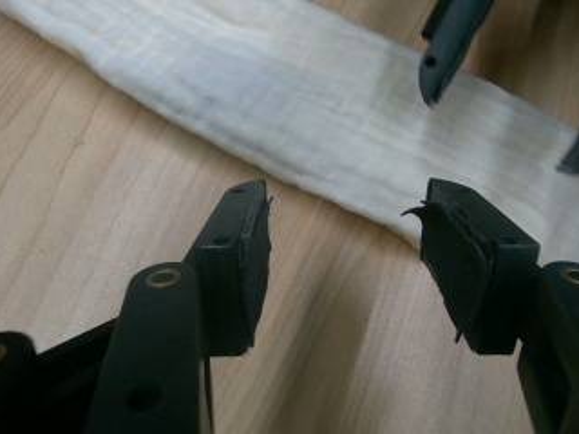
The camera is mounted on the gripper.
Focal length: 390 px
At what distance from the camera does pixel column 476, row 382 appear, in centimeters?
12.0 cm from the camera.

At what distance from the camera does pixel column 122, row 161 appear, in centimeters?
14.3 cm from the camera.

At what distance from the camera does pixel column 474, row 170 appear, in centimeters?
15.0 cm from the camera.

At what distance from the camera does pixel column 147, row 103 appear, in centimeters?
15.2 cm from the camera.

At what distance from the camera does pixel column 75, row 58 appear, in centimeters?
16.0 cm from the camera.

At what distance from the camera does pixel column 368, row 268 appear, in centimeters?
13.3 cm from the camera.

